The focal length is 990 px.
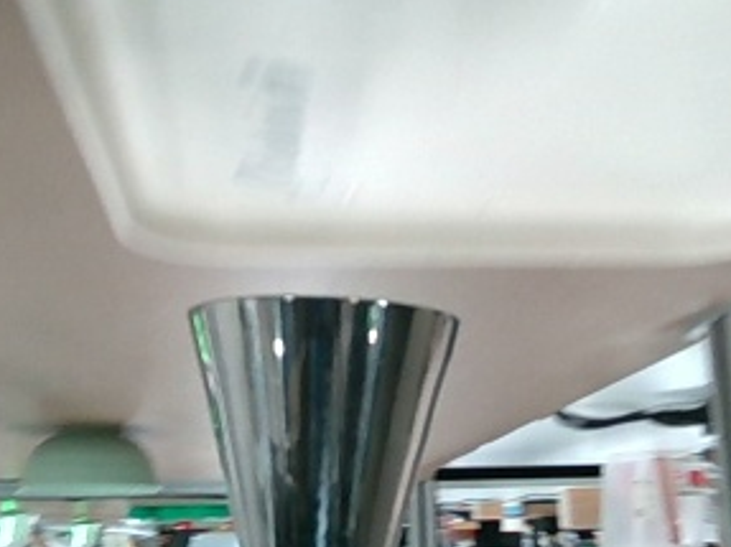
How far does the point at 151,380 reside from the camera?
2.215ft

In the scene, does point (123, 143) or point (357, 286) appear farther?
point (357, 286)

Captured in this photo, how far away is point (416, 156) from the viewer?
28.7 cm

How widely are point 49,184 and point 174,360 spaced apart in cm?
30.7

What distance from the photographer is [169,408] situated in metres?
0.808

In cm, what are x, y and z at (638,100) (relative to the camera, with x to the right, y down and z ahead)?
(7.0, -4.5, 25.4)

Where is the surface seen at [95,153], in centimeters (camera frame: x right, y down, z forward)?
(-6.9, -3.1, 25.6)

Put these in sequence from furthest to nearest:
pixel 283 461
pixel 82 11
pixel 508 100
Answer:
pixel 508 100
pixel 82 11
pixel 283 461

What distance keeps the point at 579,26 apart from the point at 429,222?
0.134 m

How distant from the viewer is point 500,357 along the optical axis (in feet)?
1.935

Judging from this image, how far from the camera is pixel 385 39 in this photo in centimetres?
22.1

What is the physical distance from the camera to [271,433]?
0.129 meters

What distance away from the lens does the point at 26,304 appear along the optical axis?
1.494ft

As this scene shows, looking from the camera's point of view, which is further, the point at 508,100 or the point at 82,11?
the point at 508,100

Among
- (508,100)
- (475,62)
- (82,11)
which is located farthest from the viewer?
(508,100)

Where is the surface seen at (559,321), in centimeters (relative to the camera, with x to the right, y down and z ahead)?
(9.8, 2.5, 50.0)

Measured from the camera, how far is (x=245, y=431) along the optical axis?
132 millimetres

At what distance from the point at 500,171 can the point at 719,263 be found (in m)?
0.142

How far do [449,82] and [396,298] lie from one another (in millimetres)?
210

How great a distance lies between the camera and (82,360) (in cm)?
59.5

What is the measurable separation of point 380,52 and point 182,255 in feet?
0.452

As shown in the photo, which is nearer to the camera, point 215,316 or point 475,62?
point 215,316

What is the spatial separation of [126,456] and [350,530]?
0.853m
